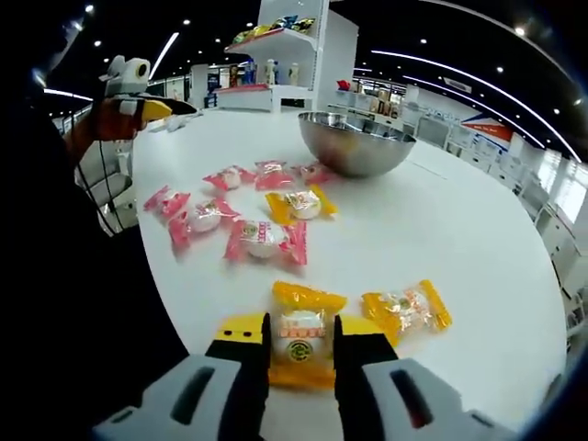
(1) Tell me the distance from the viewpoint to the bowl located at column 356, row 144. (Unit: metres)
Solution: About 0.223 metres
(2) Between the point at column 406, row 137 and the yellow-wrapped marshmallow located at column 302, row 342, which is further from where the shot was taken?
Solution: The point at column 406, row 137
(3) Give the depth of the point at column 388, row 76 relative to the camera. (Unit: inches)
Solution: About 183.7 inches
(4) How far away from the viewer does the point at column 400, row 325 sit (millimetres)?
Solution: About 103 millimetres
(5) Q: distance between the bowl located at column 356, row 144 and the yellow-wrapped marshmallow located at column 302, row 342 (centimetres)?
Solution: About 22.0 centimetres
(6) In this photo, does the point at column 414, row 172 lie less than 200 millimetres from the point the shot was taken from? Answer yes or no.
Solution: No
